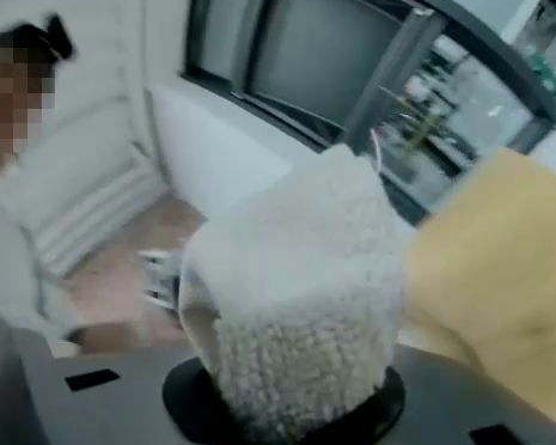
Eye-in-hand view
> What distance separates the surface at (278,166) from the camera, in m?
about 0.922 metres
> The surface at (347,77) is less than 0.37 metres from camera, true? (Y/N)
N
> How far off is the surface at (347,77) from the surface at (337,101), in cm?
about 15.3 centimetres
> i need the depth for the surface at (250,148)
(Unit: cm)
about 94.5 centimetres
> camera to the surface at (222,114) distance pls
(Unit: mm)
about 954 millimetres
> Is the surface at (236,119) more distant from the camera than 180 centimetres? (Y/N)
N
